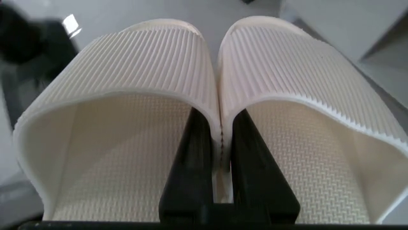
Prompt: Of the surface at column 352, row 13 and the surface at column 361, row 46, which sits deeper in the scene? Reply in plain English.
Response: Of the surface at column 352, row 13 and the surface at column 361, row 46, the more remote from the camera is the surface at column 361, row 46.

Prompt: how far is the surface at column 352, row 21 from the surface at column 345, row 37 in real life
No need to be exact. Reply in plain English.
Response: The real-world distance between the surface at column 345, row 37 and the surface at column 352, row 21 is approximately 5 cm.

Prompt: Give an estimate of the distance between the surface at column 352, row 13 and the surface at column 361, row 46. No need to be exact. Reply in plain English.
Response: The direct distance between the surface at column 352, row 13 and the surface at column 361, row 46 works out to 12 cm.

